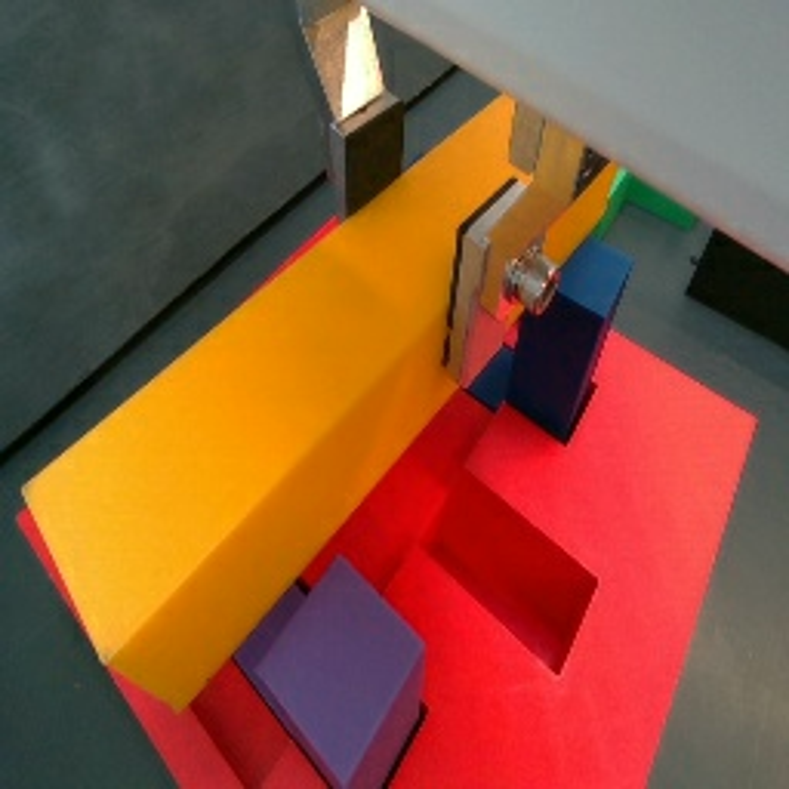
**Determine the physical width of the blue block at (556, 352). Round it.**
3 centimetres.

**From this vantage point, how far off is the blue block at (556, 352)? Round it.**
19 centimetres.

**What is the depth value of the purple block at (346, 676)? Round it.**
12 centimetres.

